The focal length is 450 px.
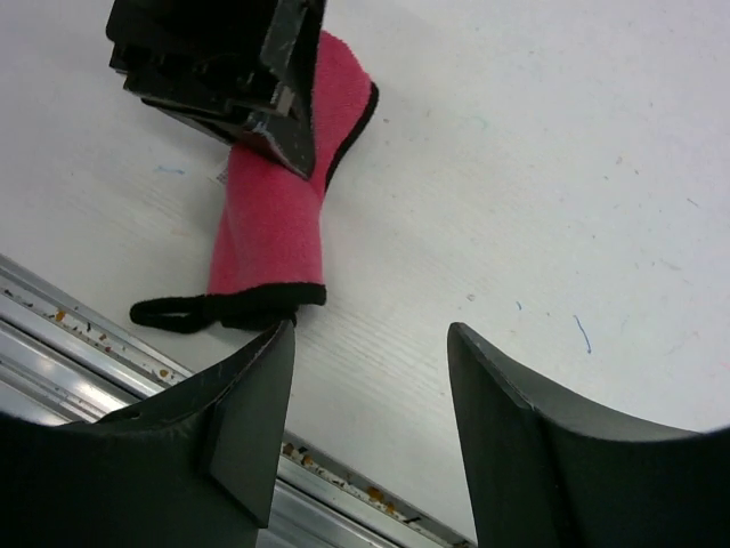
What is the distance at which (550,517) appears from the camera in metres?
0.07

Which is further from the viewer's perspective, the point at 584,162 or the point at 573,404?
the point at 584,162

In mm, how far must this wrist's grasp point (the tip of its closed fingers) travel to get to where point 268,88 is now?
90

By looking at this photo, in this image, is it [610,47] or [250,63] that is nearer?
[250,63]

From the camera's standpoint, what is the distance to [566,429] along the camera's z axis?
2.68 inches

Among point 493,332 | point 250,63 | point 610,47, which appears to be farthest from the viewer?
point 610,47

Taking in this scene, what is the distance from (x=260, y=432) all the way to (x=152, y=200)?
18.0 cm

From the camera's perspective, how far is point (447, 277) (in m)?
0.26

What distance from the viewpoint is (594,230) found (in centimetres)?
29.5

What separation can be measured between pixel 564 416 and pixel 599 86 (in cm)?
33.4

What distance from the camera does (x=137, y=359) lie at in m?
0.22

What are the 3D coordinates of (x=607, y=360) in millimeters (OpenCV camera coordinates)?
(142, 48, 271)

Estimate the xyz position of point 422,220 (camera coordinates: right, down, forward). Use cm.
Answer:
(2.9, -3.6, 27.0)

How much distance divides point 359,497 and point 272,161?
0.17 meters

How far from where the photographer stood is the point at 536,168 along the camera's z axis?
299 mm

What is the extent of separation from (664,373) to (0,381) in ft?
1.18

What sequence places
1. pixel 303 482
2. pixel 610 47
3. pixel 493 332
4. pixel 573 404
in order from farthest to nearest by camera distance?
1. pixel 610 47
2. pixel 493 332
3. pixel 303 482
4. pixel 573 404

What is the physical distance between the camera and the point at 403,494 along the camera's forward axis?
0.23 metres

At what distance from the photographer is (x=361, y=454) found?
22.7cm

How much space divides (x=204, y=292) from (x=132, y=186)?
0.233 ft

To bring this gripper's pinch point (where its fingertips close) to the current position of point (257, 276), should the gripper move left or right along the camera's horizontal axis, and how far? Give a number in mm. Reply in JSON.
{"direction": "left", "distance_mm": 51}

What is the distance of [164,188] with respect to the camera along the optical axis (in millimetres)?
242

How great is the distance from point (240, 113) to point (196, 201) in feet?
0.31

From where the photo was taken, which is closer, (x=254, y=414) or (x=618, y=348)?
(x=254, y=414)

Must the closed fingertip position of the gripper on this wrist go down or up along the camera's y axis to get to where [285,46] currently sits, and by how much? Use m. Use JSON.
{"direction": "up", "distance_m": 0.100}

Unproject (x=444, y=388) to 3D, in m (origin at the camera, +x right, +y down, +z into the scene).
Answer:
(0.038, 0.059, 0.245)

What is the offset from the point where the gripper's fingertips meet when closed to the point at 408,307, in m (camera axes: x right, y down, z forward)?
(0.021, -0.003, 0.104)
